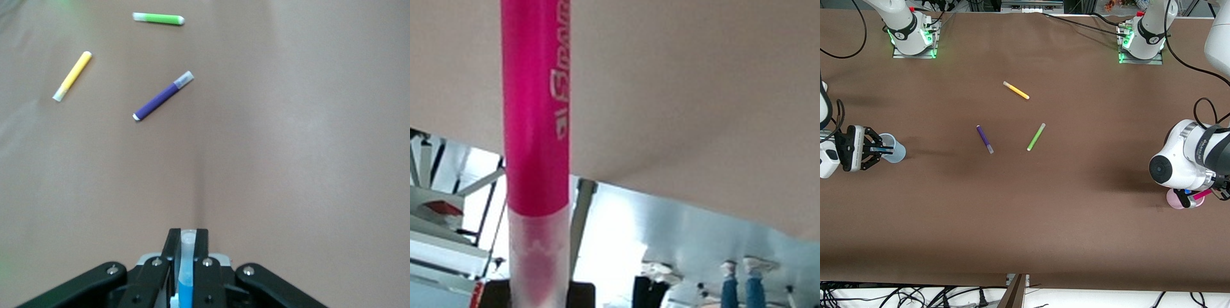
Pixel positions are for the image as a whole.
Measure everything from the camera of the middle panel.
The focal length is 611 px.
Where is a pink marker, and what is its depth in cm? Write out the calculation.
Pixel: (536, 18)
Endpoints: (502, 52), (569, 52)
Size in pixels = 569 - 502 = 67 px
True size ~ 1.4 cm
Depth = focal length * true size / size in pixels = 611 * 1.4 / 67 = 12.8 cm
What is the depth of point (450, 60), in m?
0.537
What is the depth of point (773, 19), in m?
0.365
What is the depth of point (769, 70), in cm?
42.0
